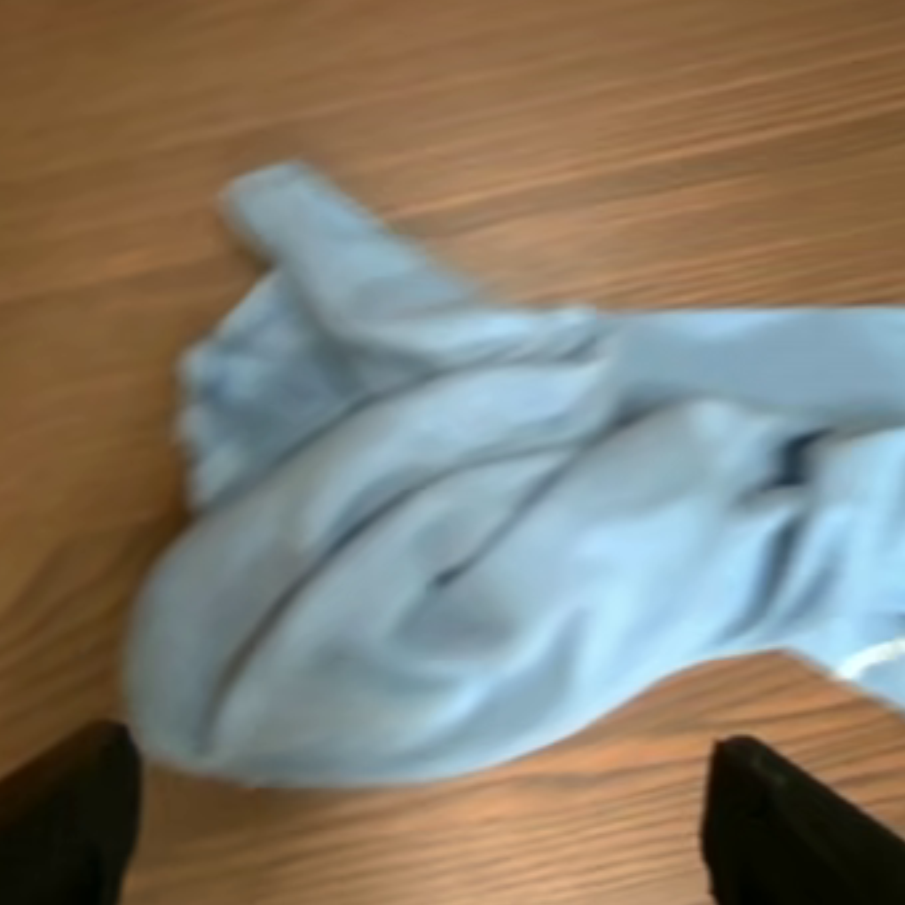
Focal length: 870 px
[request] How far should you strafe to line up with the cloth at (x=552, y=501)? Use centimeters. Count left as positive.
[reply] -4.4
[request] Along the approach vector, what's the offset from the TCP to the cloth at (x=552, y=501)? Use centimeters.
[reply] 19.9
